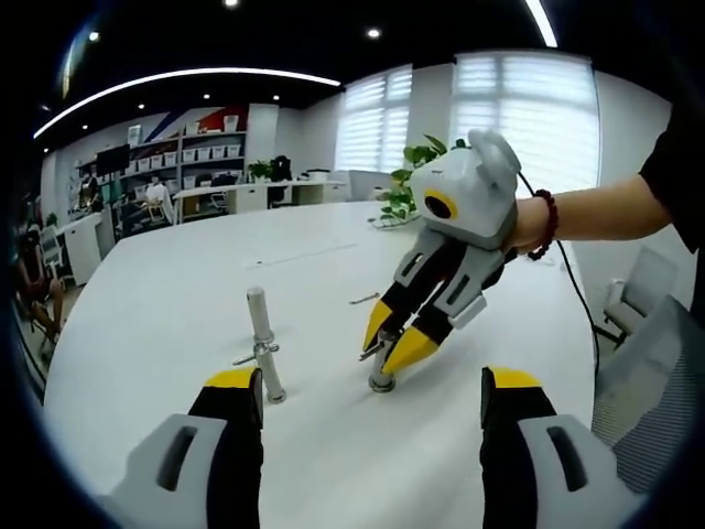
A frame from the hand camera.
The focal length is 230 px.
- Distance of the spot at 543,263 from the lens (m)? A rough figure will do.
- 0.62 m
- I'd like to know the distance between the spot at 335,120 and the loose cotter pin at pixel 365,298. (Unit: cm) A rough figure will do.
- 494 cm
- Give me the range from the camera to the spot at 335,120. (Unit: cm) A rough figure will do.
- 414 cm
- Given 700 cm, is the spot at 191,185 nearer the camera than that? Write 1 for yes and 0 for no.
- 1
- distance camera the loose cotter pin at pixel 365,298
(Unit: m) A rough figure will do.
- 0.36 m
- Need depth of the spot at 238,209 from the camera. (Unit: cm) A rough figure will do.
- 253 cm
